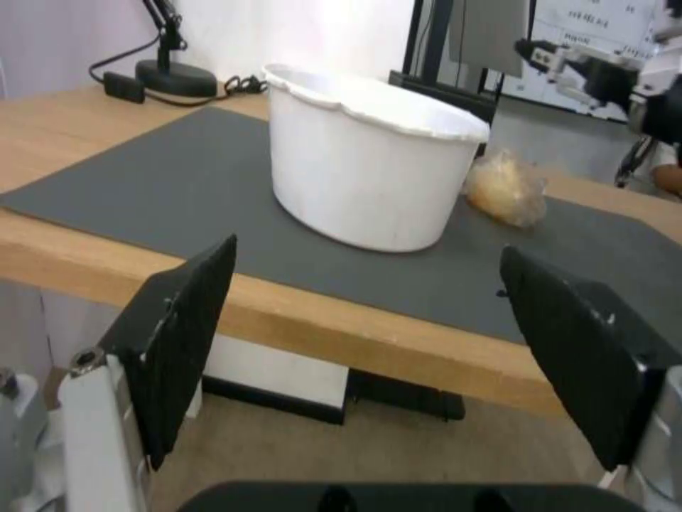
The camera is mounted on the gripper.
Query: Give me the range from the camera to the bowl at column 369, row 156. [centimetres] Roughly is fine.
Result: The bowl at column 369, row 156 sits about 27 cm away.
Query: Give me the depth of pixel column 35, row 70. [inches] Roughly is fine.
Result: Around 30 in.
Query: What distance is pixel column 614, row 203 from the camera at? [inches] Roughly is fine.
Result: It's about 27 in away.
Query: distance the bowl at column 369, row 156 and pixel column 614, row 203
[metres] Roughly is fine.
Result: The distance is about 0.67 m.
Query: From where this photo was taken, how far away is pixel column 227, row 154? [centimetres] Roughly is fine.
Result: Somewhere near 44 cm.
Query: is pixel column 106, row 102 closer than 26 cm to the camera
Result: No.
